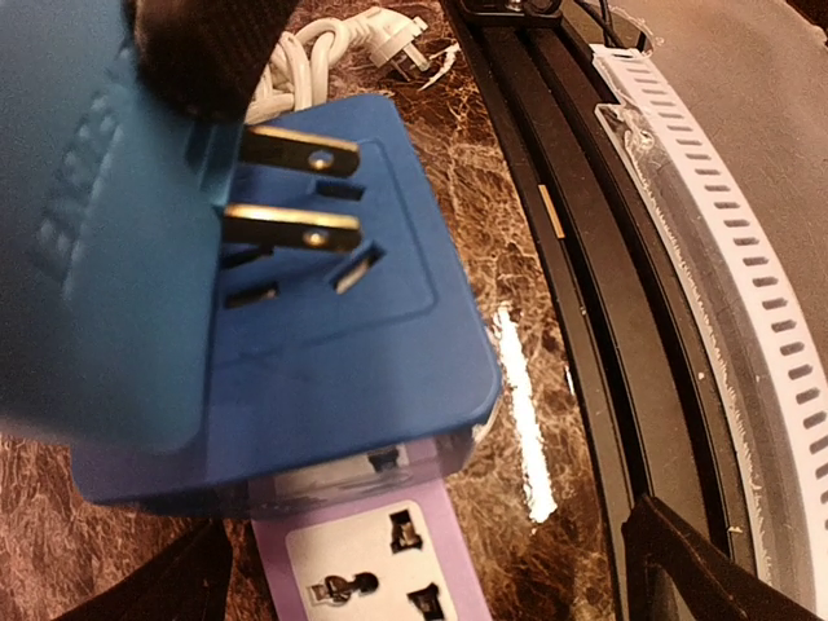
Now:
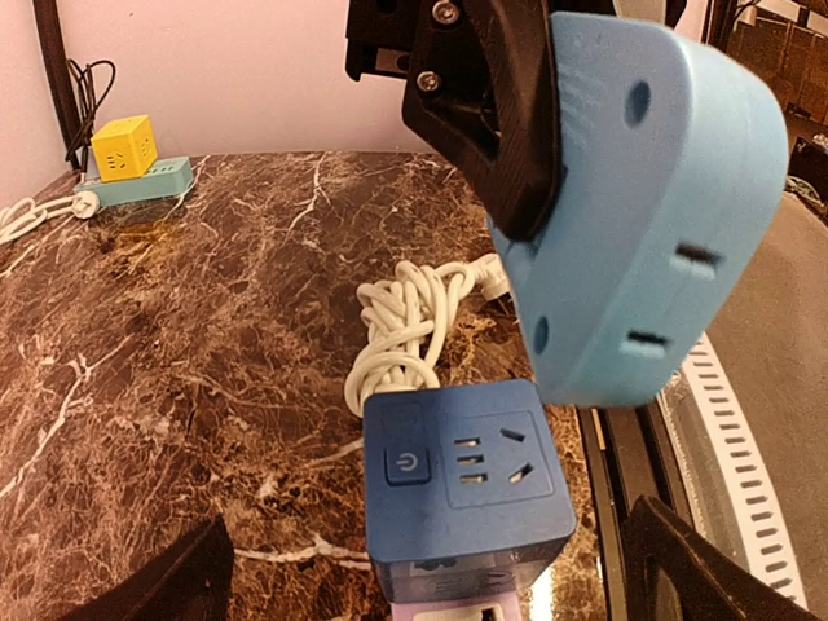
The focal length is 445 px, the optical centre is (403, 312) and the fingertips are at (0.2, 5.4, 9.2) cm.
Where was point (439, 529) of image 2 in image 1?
[194, 421]
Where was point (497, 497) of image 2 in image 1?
[308, 329]
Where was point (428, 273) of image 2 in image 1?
[283, 39]
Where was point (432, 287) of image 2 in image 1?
[288, 54]
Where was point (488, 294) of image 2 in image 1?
[378, 58]
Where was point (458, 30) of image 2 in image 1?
out of view
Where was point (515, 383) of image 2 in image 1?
[358, 97]
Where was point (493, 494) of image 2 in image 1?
[299, 324]
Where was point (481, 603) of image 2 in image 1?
[385, 505]
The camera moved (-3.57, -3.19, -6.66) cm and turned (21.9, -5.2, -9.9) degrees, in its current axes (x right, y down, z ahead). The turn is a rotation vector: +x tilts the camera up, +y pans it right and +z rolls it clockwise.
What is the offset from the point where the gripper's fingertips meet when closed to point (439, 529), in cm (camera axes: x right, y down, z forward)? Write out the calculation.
Match in image 1: (194, 421)
Lens distortion: noticeable, but triangulation still works here
With the camera's turn undone = (194, 421) rotated by (-21.9, 5.2, 9.9) degrees = (178, 577)
Parallax in x = 178 - 439 = -261 px
Pixels from centre = 178 - 403 = -225 px
Depth = (focal length · move right - pixels from centre · move ahead) / parallax = (445 · (-3.57) - (-225) · (-6.66)) / (-261) = (-1588.65 - 1498.5) / (-261) = -3087.15 / (-261) = 11.8 cm
Right of the camera ≈ 1.0 cm
Down from the camera ≈ 6.3 cm
From the fingertips = (right, down, depth) - fingertips = (1.0, 6.3, 11.8) - (0.2, 5.4, 9.2) = (0.8, 0.9, 2.6) cm
If I closed now, would that point be between the fingertips? no
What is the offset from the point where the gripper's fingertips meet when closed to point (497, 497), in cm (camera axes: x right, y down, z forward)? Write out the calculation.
Match in image 1: (308, 329)
Lens distortion: small
With the camera's turn undone = (308, 329) rotated by (-21.9, 5.2, 9.9) degrees = (326, 493)
Parallax in x = 326 - 497 = -171 px
Pixels from centre = 326 - 403 = -77 px
Depth = (focal length · move right - pixels from centre · move ahead) / parallax = (445 · (-3.57) - (-77) · (-6.66)) / (-171) = (-1588.65 - 512.82) / (-171) = -2101.47 / (-171) = 12.3 cm
Right of the camera ≈ 2.8 cm
Down from the camera ≈ 5.5 cm
From the fingertips = (right, down, depth) - fingertips = (2.8, 5.5, 12.3) - (0.2, 5.4, 9.2) = (2.6, 0.1, 3.1) cm
If I closed now, would that point be between the fingertips? no
